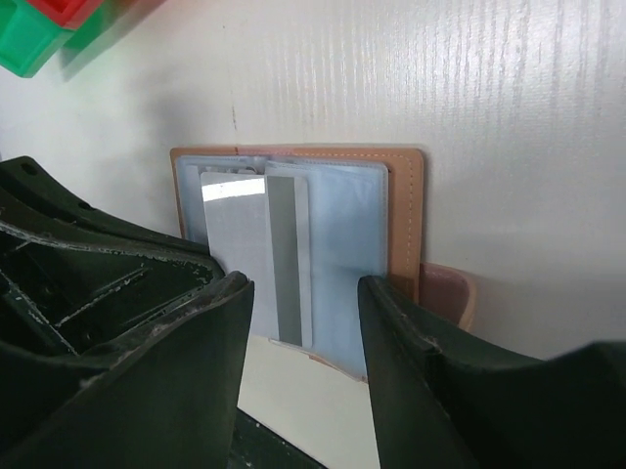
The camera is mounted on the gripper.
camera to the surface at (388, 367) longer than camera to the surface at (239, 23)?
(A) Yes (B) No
B
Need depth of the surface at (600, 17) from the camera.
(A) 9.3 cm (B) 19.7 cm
A
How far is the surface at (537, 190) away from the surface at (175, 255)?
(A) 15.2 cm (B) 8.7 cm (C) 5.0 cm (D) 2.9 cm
A
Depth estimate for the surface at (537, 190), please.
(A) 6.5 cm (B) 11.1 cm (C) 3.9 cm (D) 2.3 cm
B
